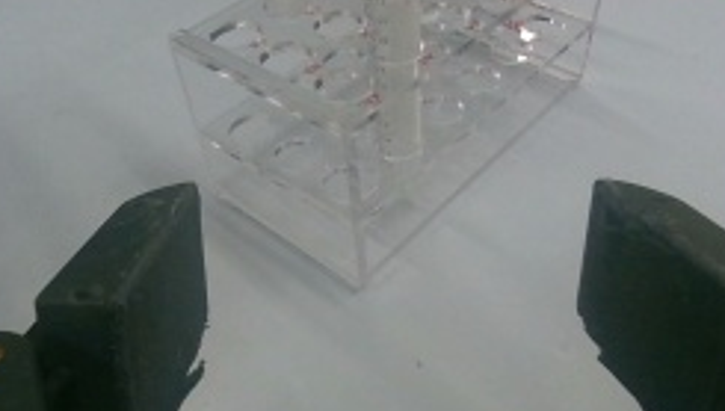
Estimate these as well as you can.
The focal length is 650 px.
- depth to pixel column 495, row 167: 26.4 centimetres.
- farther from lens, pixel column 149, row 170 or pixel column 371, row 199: Pixel column 149, row 170.
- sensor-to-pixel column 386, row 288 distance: 22.4 centimetres.
